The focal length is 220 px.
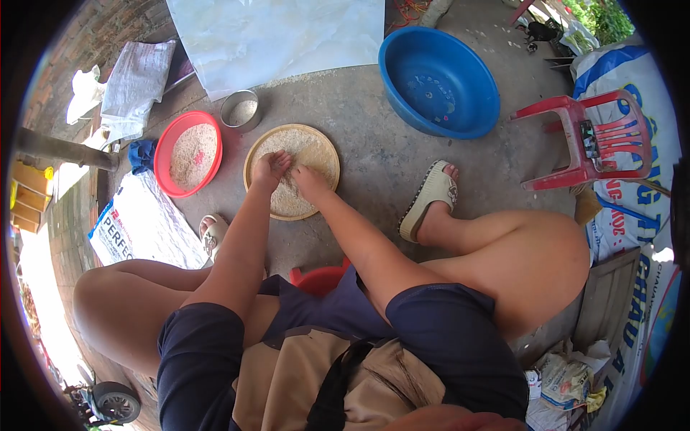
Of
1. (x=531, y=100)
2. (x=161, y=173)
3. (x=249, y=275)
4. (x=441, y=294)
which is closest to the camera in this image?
(x=441, y=294)

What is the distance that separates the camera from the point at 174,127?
49.7 cm

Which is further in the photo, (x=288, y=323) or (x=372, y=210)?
(x=372, y=210)

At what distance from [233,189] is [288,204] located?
7.06 inches

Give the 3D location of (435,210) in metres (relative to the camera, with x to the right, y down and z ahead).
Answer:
(0.219, -0.010, 0.540)

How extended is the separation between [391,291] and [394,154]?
46.4cm

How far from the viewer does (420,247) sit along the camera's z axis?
2.028ft

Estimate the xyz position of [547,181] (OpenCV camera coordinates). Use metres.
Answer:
(0.725, -0.122, 0.565)

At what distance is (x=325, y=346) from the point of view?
0.734ft

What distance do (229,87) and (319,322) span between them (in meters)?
0.72

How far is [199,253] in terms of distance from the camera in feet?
1.83

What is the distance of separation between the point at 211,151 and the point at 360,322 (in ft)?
2.02

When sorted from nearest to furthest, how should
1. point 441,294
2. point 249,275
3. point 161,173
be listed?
point 441,294, point 249,275, point 161,173

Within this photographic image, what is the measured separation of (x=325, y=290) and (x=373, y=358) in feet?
0.89

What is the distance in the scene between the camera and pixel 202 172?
55.5 centimetres

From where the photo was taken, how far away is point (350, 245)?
35.9 centimetres

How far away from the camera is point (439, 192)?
1.784ft

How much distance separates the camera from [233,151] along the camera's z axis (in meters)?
0.58

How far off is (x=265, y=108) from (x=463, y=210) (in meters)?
0.71

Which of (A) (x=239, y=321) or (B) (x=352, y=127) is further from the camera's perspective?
(B) (x=352, y=127)

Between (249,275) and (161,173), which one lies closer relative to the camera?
(249,275)

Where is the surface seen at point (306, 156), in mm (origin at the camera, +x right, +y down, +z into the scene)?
(-122, -163, 601)

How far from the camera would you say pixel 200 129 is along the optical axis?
1.789 feet
